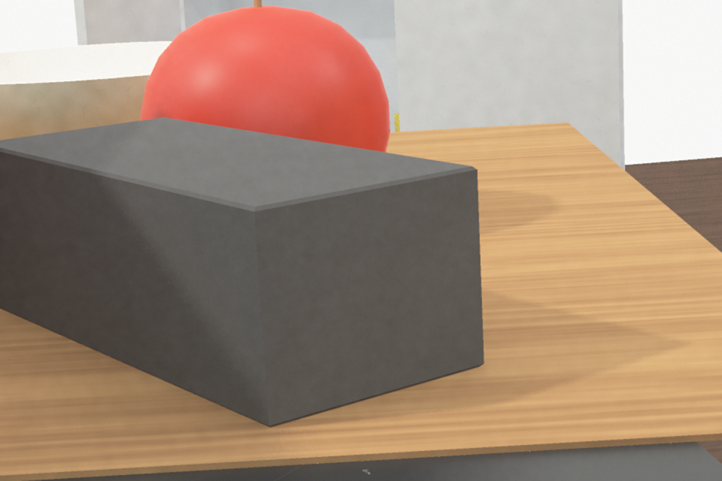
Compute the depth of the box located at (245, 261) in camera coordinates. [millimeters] about 303 mm
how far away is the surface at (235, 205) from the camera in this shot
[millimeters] about 303 mm
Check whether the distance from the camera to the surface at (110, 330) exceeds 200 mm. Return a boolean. true
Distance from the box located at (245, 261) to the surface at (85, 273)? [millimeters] about 77 mm
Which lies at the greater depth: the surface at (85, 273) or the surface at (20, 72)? the surface at (20, 72)
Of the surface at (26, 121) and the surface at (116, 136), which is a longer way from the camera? the surface at (26, 121)
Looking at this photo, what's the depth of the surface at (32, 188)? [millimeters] about 382 mm
